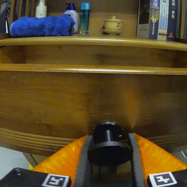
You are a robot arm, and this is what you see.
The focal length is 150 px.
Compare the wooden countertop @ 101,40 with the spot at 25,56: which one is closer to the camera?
The wooden countertop @ 101,40.
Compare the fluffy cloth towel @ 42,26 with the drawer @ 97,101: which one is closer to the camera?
The drawer.
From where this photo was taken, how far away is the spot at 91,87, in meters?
Close to 0.134 meters.
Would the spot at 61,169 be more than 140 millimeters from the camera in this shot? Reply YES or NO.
NO
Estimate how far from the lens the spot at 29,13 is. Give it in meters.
About 0.447 meters.
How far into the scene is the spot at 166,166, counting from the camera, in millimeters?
I'd estimate 83 millimeters.
